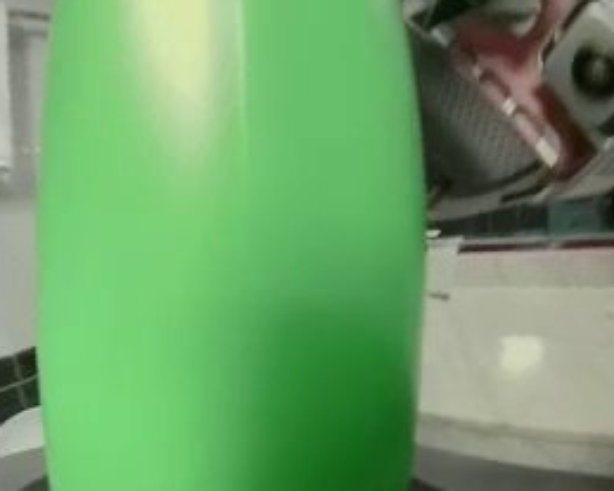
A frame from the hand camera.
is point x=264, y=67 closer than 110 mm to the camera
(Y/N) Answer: Y.
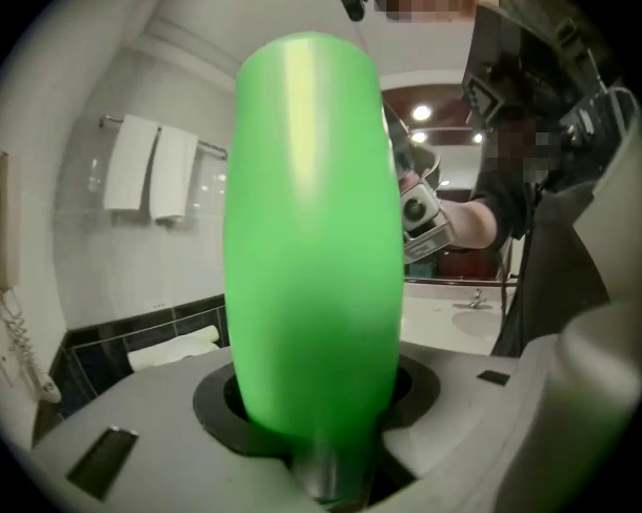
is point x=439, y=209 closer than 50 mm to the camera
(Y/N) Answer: N.
